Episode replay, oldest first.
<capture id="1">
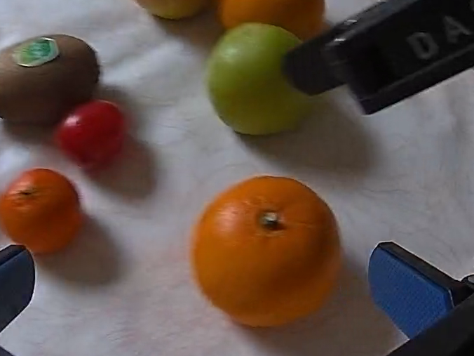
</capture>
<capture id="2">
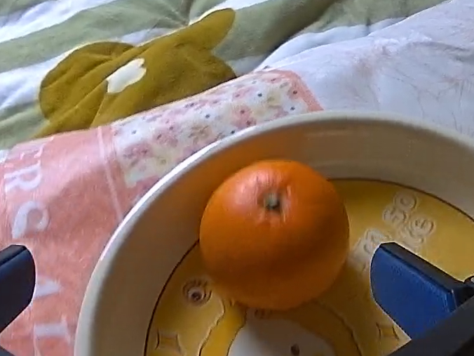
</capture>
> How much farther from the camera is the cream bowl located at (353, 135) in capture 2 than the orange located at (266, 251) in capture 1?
53 millimeters
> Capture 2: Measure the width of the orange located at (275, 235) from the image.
about 56 millimeters
